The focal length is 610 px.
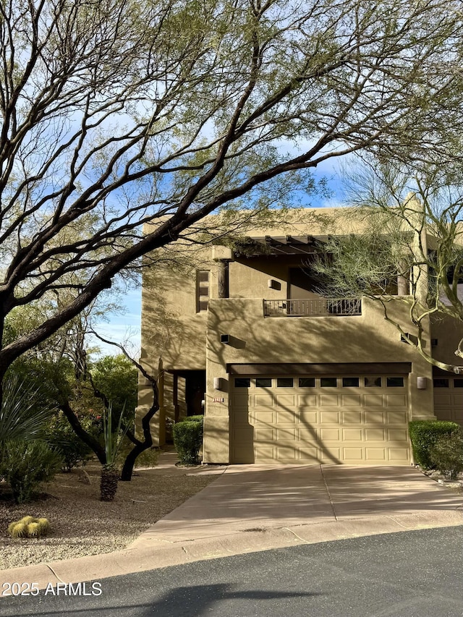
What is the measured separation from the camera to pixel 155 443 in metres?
19.1

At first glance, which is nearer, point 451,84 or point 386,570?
point 386,570

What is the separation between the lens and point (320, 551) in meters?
6.95

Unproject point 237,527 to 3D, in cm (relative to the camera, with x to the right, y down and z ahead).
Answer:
(8, 293, 812)

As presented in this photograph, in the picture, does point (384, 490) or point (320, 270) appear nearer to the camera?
point (384, 490)

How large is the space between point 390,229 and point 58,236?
33.1 ft

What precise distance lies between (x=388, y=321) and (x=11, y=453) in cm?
1012

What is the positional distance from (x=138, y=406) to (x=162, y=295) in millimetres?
3737

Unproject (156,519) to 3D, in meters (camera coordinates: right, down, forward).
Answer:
(-1.09, 3.08, 8.85)

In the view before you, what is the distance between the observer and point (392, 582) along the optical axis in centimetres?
566

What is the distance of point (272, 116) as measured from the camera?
10.1 meters

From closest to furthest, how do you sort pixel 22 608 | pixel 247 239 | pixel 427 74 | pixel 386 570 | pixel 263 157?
pixel 22 608 → pixel 386 570 → pixel 427 74 → pixel 263 157 → pixel 247 239

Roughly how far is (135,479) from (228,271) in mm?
7940

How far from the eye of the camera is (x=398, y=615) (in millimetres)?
4789

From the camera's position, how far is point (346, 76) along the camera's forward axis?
9.29 meters

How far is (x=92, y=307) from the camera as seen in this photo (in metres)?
22.2

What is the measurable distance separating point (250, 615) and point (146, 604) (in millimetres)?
903

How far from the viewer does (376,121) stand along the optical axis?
960 centimetres

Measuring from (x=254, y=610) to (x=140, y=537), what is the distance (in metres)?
2.95

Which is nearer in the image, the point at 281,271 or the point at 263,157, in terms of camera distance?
the point at 263,157

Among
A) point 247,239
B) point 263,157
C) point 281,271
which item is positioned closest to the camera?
point 263,157

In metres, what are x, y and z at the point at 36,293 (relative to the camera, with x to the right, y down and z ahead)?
(-3.52, -0.27, 10.98)

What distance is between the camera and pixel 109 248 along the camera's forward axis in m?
16.4
